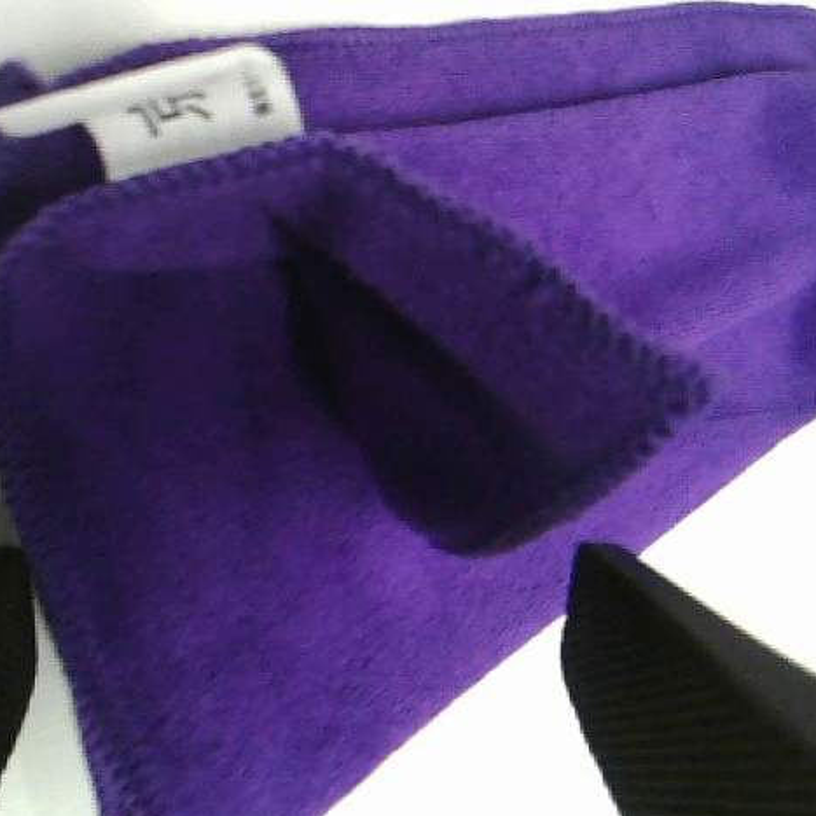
the move, not forward, that aims the claw at the small white care tag at (224,100), in centimeters? Leave out the unit. Count right and up as positive. Answer: [-0.8, +6.7]
How far is the cloth at (290,380) from where the fingertips are, in centimeters? Leave out the unit. Answer: 4.0
Please estimate how far the small white care tag at (224,100) lies ahead of the gripper tips along its pointing axis. Give it in centimeters. Leave out the unit. Answer: 0.6
